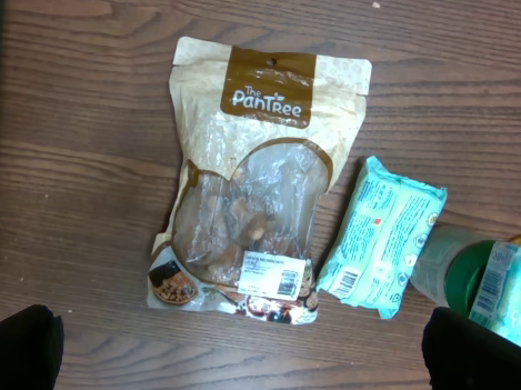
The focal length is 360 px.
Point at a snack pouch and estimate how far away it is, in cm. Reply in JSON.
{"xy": [270, 106], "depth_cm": 27.5}
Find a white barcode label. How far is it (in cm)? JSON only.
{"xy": [272, 272], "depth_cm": 28.5}
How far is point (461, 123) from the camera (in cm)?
31.2
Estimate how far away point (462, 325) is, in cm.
7.9
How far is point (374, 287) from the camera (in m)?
0.303
